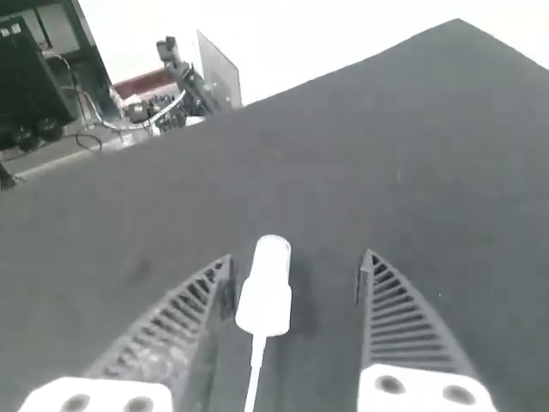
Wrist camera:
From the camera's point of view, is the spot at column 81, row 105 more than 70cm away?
yep
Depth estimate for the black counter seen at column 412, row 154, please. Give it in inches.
Maybe 8.8in.
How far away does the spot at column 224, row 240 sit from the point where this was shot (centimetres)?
Approximately 19.9cm.
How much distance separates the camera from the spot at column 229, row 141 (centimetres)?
Roughly 24.3cm from the viewpoint.
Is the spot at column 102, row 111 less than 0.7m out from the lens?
nope
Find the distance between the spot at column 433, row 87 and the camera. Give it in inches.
The camera is 10.1in from the spot at column 433, row 87.
